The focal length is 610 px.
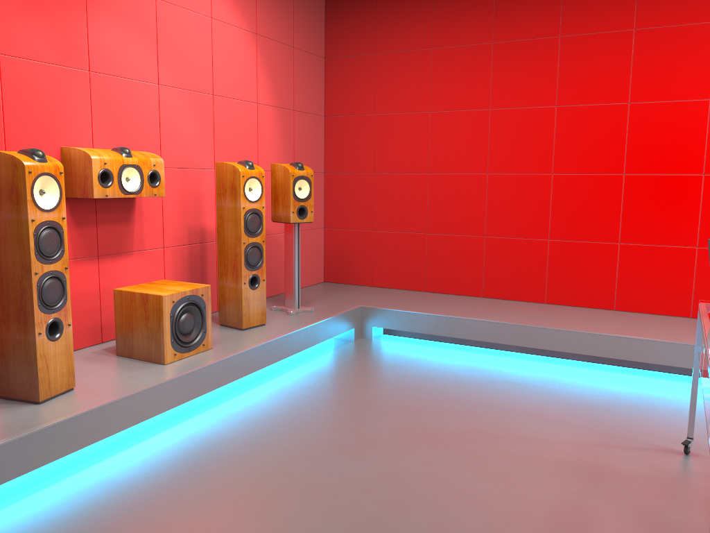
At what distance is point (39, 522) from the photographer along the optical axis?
2134 mm

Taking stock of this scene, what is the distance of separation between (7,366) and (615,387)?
3.17 meters

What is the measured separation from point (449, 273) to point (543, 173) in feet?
3.60

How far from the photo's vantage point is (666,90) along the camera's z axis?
4.24 m

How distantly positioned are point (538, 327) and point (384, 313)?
3.65 feet

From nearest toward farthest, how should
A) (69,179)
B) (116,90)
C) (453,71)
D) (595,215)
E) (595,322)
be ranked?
(69,179) → (116,90) → (595,322) → (595,215) → (453,71)

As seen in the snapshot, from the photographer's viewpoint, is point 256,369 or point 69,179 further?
point 256,369

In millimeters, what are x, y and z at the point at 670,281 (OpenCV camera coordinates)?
(2241, 106, 4372)

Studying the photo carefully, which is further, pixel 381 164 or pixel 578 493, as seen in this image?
pixel 381 164

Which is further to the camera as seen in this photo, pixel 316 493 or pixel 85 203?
pixel 85 203

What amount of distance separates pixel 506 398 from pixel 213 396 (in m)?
1.62

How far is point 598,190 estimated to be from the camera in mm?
4519

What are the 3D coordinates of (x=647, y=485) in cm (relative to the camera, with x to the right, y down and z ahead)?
(116, 87, 244)

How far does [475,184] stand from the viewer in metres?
4.94

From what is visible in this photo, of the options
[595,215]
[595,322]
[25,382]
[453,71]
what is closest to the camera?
[25,382]

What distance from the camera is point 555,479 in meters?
2.48

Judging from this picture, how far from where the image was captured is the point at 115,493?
2.34 meters

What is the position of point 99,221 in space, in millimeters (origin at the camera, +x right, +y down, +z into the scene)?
(-1426, -253, 3432)

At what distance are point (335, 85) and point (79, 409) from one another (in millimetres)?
3756

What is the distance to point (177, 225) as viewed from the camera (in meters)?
3.97

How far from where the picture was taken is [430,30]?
4.96m

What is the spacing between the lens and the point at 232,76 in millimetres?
4346

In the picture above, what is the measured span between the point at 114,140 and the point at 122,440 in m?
1.68
